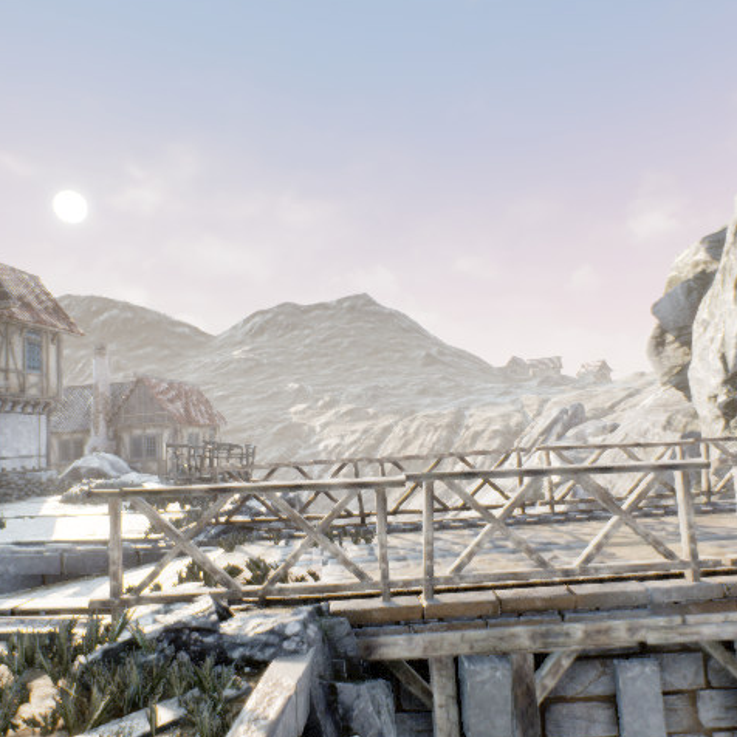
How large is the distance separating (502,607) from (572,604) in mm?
663

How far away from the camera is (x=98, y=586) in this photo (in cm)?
705

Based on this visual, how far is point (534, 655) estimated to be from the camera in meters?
4.71

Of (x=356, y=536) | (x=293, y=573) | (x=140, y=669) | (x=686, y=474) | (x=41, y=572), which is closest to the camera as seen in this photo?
(x=140, y=669)

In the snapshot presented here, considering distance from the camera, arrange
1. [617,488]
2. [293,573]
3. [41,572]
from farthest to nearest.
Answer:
[617,488] > [41,572] > [293,573]

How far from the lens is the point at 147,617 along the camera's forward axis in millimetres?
4138

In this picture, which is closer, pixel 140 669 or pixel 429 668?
pixel 140 669

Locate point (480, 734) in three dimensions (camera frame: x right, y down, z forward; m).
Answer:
(1.01, 3.35, 4.37)

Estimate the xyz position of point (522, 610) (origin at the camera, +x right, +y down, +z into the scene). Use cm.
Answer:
(143, 229, 460)

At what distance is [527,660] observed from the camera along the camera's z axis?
4497mm

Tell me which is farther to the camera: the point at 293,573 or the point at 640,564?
the point at 293,573

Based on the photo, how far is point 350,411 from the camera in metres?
77.1

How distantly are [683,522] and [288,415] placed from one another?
74385 mm

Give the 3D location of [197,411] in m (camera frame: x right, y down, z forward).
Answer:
(-11.28, 2.91, 31.70)

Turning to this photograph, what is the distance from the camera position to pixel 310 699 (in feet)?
11.8

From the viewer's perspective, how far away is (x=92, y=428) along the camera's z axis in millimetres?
27977

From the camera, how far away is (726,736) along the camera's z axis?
4764 millimetres

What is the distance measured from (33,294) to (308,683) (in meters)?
23.3

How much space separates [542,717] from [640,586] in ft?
5.14

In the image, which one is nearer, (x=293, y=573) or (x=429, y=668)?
(x=429, y=668)

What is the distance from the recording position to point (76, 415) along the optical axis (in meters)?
29.8

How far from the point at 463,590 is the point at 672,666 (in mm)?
2097

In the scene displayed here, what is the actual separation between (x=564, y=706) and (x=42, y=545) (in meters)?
8.74
